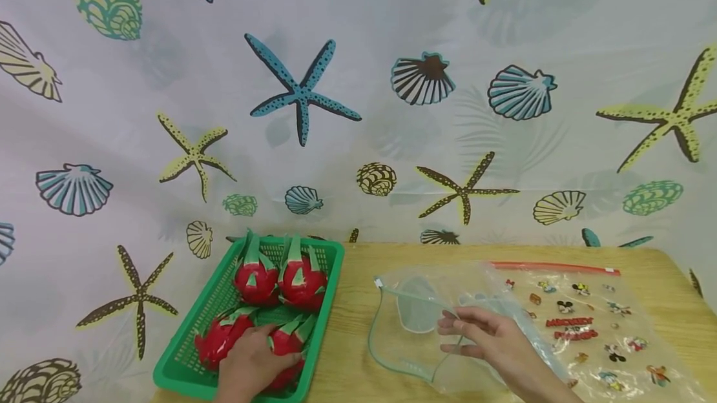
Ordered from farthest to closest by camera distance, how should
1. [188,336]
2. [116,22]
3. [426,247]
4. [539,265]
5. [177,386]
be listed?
[426,247] > [539,265] > [188,336] > [177,386] > [116,22]

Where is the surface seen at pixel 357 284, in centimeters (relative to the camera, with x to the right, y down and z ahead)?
(-0.2, 20.8, 73.5)

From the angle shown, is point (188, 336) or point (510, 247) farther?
point (510, 247)

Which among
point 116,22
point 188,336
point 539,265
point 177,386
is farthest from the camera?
point 539,265

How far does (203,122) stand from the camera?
59.9 centimetres

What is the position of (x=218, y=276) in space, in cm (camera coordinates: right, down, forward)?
(-28.7, 17.1, 65.7)

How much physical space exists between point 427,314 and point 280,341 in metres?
0.269

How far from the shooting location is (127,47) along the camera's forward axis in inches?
18.80

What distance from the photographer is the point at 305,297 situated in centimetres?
62.8

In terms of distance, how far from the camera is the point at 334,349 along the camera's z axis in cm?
62.7

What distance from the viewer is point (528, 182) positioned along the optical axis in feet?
2.078

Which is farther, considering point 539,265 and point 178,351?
point 539,265

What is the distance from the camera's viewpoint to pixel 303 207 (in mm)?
726

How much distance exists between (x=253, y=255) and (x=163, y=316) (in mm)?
203

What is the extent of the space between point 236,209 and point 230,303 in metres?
0.242

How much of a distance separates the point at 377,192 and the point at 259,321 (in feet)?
1.293

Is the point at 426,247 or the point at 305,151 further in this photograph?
the point at 426,247

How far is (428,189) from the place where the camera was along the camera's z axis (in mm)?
671

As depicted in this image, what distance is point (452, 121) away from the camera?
54.8 centimetres

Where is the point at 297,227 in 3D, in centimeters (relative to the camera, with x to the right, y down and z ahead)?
(-15.3, 7.2, 80.5)

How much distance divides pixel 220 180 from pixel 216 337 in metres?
0.356

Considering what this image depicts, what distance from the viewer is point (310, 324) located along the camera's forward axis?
0.621 meters

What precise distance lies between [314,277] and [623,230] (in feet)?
2.133
